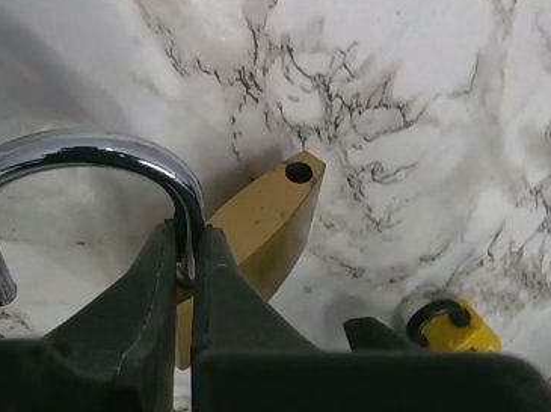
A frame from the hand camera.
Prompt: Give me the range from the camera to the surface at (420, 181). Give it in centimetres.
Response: 25.8 centimetres.

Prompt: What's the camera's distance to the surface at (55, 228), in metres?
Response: 0.168 metres.

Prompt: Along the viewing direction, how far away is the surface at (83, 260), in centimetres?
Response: 18.2 centimetres.

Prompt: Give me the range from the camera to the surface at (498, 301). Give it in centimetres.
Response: 39.5 centimetres.

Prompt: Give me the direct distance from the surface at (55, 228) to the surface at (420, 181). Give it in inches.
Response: 6.1 inches.

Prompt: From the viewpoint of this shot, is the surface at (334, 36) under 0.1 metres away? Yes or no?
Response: No.

